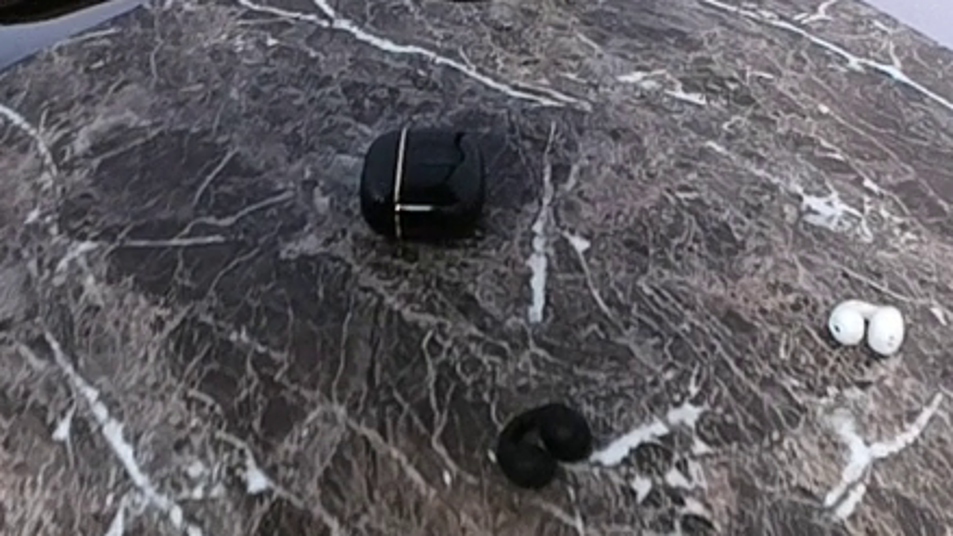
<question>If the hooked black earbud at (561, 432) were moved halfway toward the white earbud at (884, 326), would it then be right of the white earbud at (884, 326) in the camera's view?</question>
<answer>no</answer>
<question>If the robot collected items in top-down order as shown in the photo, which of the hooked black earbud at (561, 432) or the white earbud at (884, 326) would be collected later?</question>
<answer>the hooked black earbud</answer>
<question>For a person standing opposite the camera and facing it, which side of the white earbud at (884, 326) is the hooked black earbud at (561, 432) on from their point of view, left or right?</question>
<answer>right</answer>
